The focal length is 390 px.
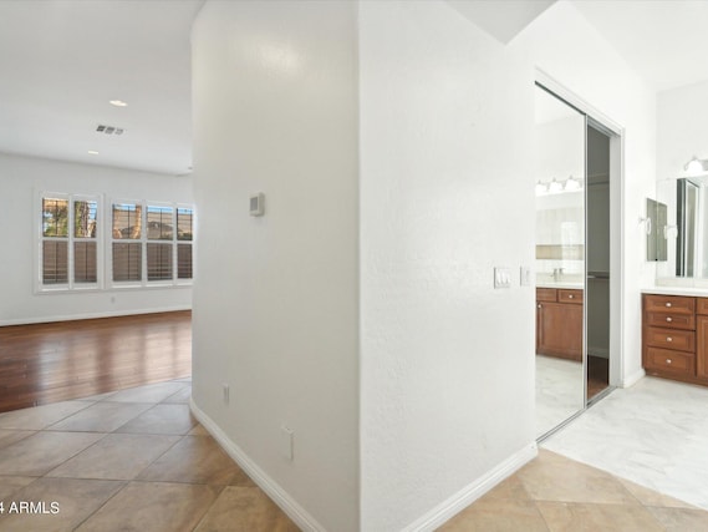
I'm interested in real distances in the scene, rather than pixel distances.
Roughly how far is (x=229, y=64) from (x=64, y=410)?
9.34 feet

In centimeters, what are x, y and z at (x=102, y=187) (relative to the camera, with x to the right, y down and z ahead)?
(-481, -150, 766)

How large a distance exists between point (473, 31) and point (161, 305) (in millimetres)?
8229

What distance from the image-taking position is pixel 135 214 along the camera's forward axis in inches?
318

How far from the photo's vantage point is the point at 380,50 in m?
1.44

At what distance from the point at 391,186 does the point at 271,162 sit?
2.23ft

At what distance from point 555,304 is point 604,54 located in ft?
6.83

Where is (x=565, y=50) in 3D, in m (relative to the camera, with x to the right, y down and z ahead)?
(1.46, -1.48, 2.63)

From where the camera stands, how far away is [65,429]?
2.75m

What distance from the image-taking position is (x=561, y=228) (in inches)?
108

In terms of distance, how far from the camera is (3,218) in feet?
22.3

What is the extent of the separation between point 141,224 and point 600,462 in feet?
27.9

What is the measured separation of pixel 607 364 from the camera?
346 centimetres

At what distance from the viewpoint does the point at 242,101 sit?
2.17 meters

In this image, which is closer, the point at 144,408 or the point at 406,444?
the point at 406,444

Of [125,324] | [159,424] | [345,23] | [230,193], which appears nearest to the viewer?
[345,23]

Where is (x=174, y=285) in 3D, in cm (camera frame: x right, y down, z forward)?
(-385, 43, 855)

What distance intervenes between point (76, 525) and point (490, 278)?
2231 mm

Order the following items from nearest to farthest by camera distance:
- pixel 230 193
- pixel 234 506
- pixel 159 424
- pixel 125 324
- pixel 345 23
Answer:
1. pixel 345 23
2. pixel 234 506
3. pixel 230 193
4. pixel 159 424
5. pixel 125 324

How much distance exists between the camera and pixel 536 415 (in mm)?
2582

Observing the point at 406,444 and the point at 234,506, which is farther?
the point at 234,506

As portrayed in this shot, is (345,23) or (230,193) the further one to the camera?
(230,193)

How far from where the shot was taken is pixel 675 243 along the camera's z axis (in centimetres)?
400
